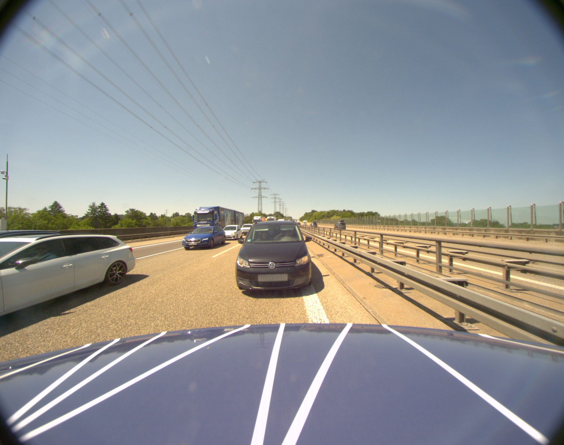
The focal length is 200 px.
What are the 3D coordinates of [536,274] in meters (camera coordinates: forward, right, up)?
(3.76, 4.80, -0.94)

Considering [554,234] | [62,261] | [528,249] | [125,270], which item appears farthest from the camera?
[554,234]

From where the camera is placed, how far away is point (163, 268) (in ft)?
25.6

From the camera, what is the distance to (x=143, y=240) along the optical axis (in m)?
21.7

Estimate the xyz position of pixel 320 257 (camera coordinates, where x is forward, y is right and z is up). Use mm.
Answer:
(8569, 1608, -1435)

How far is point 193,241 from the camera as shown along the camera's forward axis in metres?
12.2

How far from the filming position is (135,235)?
2065 cm

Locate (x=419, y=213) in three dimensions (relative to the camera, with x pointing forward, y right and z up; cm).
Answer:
(3496, 2406, 190)

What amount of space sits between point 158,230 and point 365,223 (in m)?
52.4

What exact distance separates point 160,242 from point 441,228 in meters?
37.9

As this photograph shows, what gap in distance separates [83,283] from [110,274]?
814 mm

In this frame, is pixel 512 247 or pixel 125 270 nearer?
pixel 125 270

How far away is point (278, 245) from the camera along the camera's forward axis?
228 inches

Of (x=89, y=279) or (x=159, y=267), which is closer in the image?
(x=89, y=279)

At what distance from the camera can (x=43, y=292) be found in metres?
3.67

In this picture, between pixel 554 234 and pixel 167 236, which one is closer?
pixel 554 234

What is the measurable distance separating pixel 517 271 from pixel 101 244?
9.55m

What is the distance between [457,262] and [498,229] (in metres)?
26.0

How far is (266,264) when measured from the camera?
4.12 m

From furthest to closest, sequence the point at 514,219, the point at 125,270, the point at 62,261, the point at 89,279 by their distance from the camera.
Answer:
the point at 514,219, the point at 125,270, the point at 89,279, the point at 62,261

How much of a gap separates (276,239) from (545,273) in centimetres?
611

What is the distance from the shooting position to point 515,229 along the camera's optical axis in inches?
806

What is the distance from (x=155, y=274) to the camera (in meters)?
6.90
